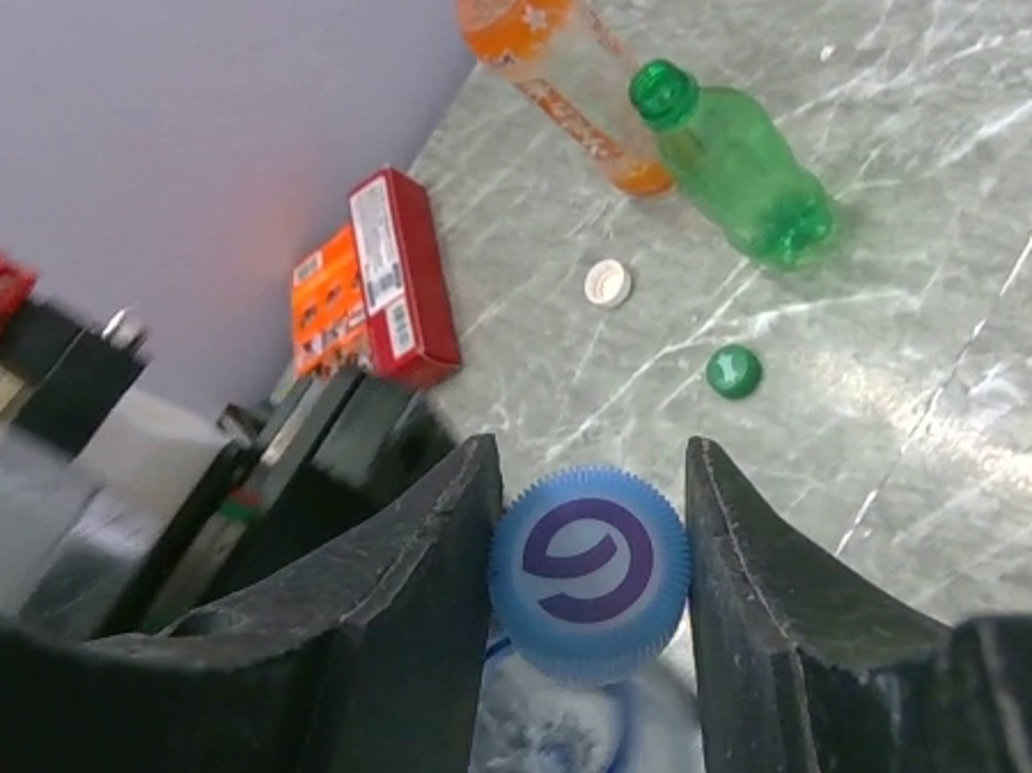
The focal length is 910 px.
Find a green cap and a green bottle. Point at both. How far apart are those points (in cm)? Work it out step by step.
Green cap: pixel (735, 370), depth ≈ 51.2 cm
Green bottle: pixel (725, 152), depth ≈ 43.9 cm
Gap across the image ≈ 10.8 cm
Depth gap = 51.2 - 43.9 = 7.3 cm
Total distance = sqrt(gap across the image^2 + depth gap^2) = sqrt(10.8^2 + 7.3^2) = 13.0 cm
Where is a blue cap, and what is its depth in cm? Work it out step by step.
Location: (588, 560)
Edge pixels: (589, 469), (589, 682)
Apparent span = 682 - 469 = 213 px
Actual span ≈ 3.1 cm
Depth = focal length * actual span / apparent span = 910 * 3.1 / 213 = 13.2 cm
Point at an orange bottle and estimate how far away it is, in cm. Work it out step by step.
Location: (530, 30)
Edge pixels: (517, 84), (597, 18)
Apparent span = sqrt((597 - 517)^2 + (84 - 18)^2) = 104 px
Actual span ≈ 5.8 cm
Depth = focal length * actual span / apparent span = 910 * 5.8 / 104 = 50.8 cm
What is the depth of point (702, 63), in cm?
62.7
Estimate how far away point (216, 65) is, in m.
0.674
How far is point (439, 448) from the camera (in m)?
0.177
